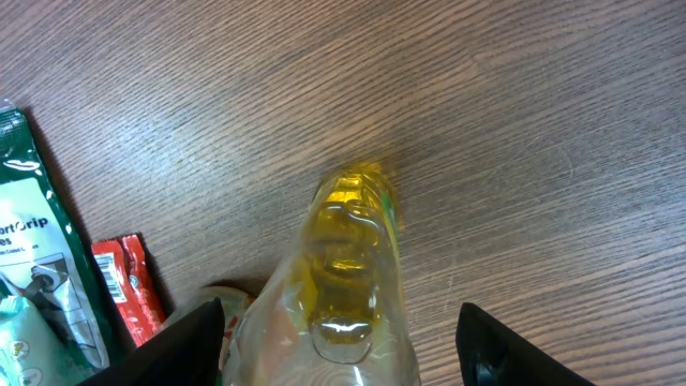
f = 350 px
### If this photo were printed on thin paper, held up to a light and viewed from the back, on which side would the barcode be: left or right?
right

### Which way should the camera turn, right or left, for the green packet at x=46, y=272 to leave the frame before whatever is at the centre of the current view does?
right

